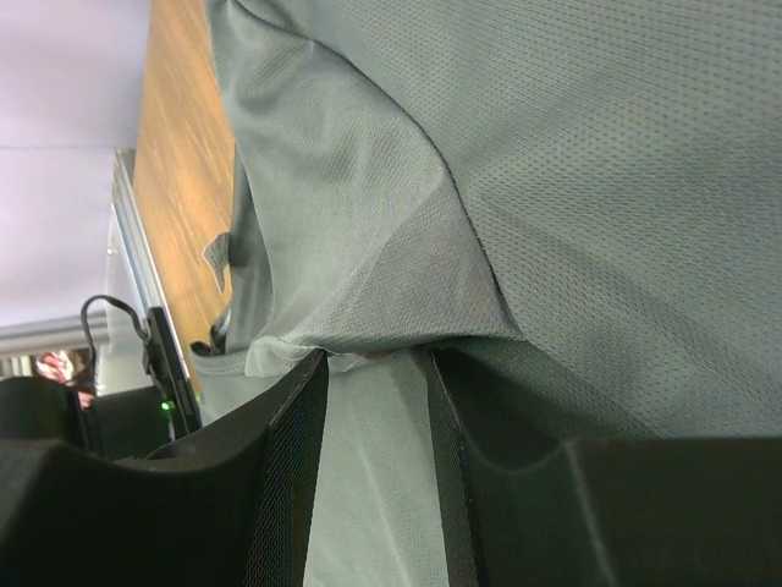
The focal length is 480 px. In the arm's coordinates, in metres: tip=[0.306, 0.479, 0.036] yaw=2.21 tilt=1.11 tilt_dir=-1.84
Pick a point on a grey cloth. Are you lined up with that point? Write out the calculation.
Grey cloth: pixel (535, 186)
Going straight down, the gripper lands at: (384, 357)
Error right in the image ≈ 0.053 m
Error up in the image ≈ 0.048 m
Image right, in the arm's axes = (cos(yaw), sin(yaw)) = (cos(2.21), sin(2.21)) = (-0.597, 0.803)
Image up, in the arm's axes = (-sin(yaw), cos(yaw)) = (-0.803, -0.597)
Move = error right · image right + error up · image up = 0.053 · (-0.597, 0.803) + 0.048 · (-0.803, -0.597) = (-0.070, 0.014) m
Target = tip + move = (0.306, 0.479) + (-0.070, 0.014) = (0.236, 0.493) m
Length of the move = √((-0.070)² + 0.014²) = 0.071 m
Lined up (within 0.02 m)? 0.071 ≥ 0.02, so no
